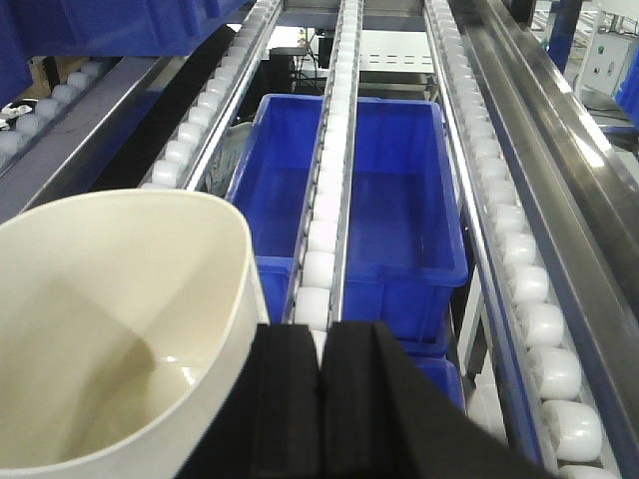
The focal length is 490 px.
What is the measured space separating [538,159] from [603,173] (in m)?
0.122

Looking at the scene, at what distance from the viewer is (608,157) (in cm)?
43.1

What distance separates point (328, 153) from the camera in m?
0.474

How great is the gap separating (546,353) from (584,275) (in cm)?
12.6

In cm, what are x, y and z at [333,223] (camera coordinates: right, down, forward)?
(1.1, 0.1, 39.1)

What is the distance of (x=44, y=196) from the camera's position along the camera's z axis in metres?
0.387

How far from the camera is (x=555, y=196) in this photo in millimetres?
478

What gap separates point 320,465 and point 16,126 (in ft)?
1.813

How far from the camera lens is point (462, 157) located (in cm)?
49.2

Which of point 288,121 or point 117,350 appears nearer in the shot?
point 117,350

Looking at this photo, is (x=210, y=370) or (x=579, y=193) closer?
(x=210, y=370)

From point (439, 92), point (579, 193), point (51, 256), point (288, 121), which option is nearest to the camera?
point (51, 256)

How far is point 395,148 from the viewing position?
3.240 feet

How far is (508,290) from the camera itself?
351 mm

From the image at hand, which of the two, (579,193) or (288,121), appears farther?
(288,121)

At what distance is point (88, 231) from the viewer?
0.245 m

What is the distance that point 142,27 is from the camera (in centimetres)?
55.8

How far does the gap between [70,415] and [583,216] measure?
40.3 cm

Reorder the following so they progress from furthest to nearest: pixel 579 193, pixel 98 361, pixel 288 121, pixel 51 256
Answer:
pixel 288 121, pixel 579 193, pixel 98 361, pixel 51 256

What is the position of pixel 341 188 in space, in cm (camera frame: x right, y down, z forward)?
(1.9, -2.9, 43.2)

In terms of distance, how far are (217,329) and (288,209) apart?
0.673m

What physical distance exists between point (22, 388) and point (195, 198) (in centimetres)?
12.0

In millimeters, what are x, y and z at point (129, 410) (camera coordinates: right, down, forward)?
(-103, 102, 270)
